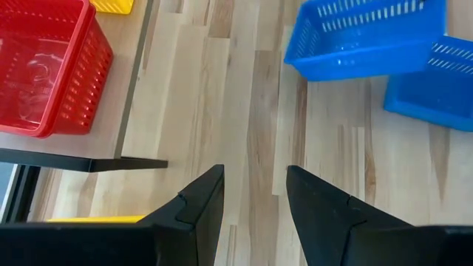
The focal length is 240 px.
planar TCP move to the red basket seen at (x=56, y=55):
left by 19.8cm / up by 4.9cm
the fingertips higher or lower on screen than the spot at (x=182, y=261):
higher
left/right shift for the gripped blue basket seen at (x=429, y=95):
right by 28.6cm
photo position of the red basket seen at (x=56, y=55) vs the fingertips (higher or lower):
higher
